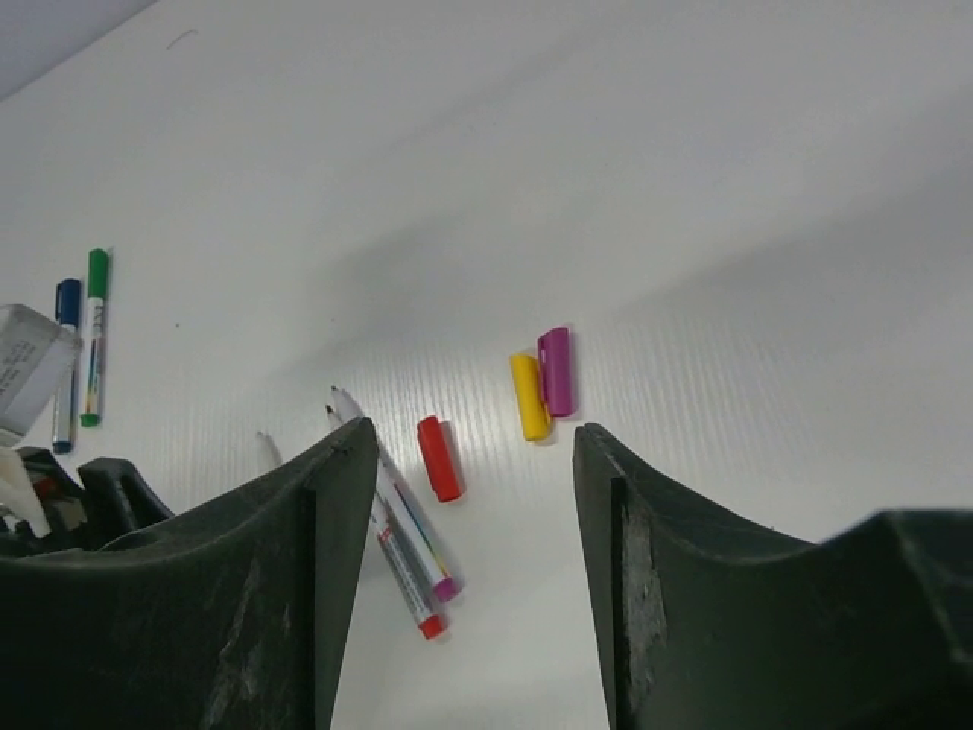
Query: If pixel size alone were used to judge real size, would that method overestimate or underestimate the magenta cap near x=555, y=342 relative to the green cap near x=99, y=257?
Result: overestimate
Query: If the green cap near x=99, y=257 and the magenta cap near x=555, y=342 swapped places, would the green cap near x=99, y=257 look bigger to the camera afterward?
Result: yes
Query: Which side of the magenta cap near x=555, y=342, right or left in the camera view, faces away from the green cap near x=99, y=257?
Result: right
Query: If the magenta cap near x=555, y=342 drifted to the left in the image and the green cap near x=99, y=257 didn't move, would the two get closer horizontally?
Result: yes
